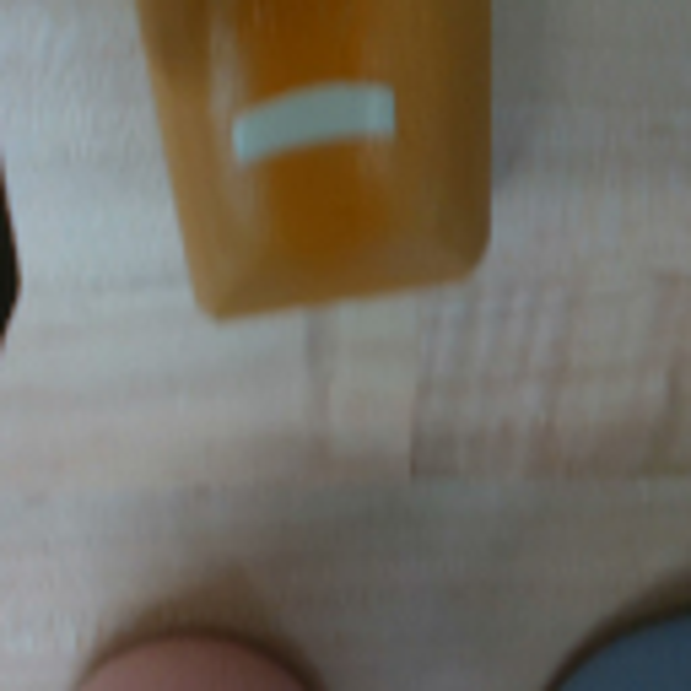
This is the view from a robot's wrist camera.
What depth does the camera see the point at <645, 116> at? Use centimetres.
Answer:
11.0
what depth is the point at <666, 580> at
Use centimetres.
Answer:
14.4
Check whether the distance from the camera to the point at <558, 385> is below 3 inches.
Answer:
no
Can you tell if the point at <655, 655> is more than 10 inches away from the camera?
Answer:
no
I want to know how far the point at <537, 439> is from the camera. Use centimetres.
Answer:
13.3
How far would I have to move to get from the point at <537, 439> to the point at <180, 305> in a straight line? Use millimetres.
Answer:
71
